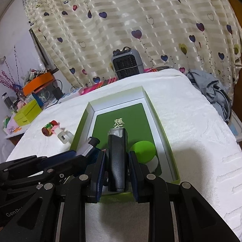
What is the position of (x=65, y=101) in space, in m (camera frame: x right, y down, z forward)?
(-0.265, -0.094, 0.514)

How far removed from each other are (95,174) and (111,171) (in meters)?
0.03

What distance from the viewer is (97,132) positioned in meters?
0.24

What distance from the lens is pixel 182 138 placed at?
6.28 inches

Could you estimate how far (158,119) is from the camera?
16.1cm

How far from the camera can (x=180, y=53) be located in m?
0.57

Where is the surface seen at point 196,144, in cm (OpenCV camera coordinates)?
(11.0, 3.3, 14.1)

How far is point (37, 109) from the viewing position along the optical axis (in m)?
0.67

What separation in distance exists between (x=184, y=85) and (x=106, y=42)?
531 mm

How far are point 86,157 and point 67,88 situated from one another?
3.086ft

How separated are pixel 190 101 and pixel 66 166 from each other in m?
0.26

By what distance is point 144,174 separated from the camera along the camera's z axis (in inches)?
3.26

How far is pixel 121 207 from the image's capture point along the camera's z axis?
11.2 centimetres

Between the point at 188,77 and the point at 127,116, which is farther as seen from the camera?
the point at 188,77

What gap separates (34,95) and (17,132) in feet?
1.09

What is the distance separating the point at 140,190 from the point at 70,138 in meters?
0.21

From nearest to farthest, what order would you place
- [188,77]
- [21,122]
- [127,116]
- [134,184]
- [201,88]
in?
[134,184], [127,116], [201,88], [188,77], [21,122]

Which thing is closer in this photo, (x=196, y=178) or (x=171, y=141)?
(x=196, y=178)

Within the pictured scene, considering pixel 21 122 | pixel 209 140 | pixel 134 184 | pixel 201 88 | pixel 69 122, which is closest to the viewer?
pixel 134 184

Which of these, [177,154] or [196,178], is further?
[177,154]

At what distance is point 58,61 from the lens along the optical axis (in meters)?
0.69

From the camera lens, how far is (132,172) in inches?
3.45

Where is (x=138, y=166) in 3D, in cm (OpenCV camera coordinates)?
(1.5, 3.7, 9.0)
